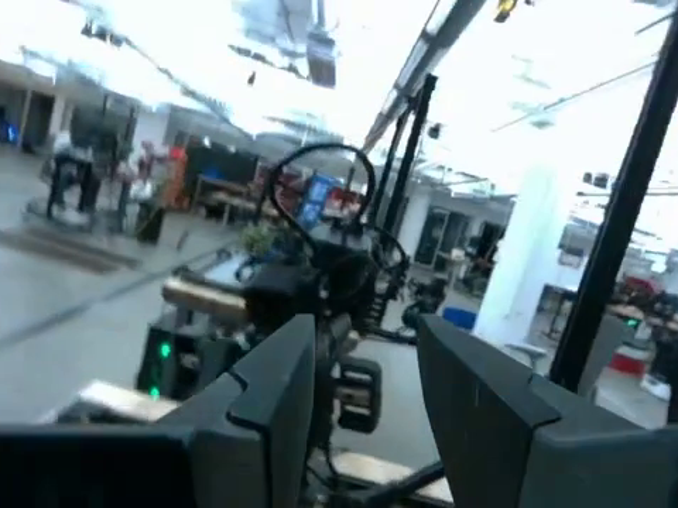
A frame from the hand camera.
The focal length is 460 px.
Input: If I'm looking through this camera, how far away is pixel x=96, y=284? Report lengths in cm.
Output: 396.5
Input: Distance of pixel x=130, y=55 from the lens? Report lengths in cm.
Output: 517.9
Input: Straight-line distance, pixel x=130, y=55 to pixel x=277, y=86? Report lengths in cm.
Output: 170.7
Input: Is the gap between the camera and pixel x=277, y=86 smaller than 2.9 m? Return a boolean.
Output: False
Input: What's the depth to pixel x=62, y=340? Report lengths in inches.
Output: 110.9
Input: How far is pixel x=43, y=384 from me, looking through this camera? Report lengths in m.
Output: 2.314
